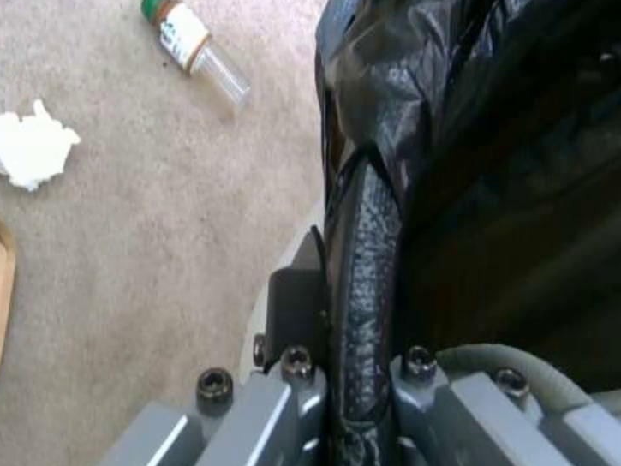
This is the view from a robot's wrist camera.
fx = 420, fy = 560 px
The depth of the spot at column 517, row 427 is 2.9 inches.
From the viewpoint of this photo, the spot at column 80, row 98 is 19.1 inches away.
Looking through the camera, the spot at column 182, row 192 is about 20.7 inches away.
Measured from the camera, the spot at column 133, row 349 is 16.5 inches away.
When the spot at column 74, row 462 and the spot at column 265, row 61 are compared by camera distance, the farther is the spot at column 265, row 61.
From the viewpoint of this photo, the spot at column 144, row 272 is 18.0 inches away.
